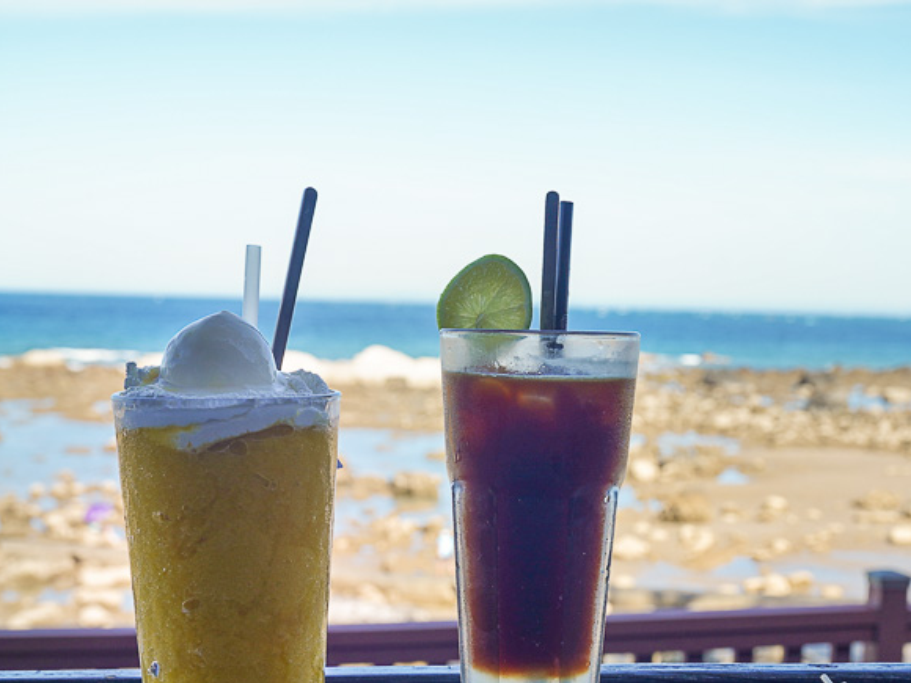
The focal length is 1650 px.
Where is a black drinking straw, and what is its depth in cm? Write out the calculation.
Position in the image: (294, 273)
Edges: (277, 366), (311, 186)
Size in pixels = sqrt((311 - 277)**2 + (366 - 186)**2) = 183 px
Physical size ~ 6.9 cm
Distance from the camera = focal length * physical size / size in pixels = 1650 * 6.9 / 183 = 62.2 cm
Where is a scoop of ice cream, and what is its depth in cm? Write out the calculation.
Position in the image: (217, 358)
Edges: (160, 363), (270, 354)
Size in pixels = sqrt((270 - 160)**2 + (363 - 354)**2) = 110 px
Physical size ~ 3.9 cm
Distance from the camera = focal length * physical size / size in pixels = 1650 * 3.9 / 110 = 58.5 cm
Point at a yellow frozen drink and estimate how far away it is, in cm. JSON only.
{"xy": [230, 572], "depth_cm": 58.4}
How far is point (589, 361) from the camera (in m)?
0.60
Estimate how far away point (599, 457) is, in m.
0.61
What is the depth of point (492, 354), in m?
0.60
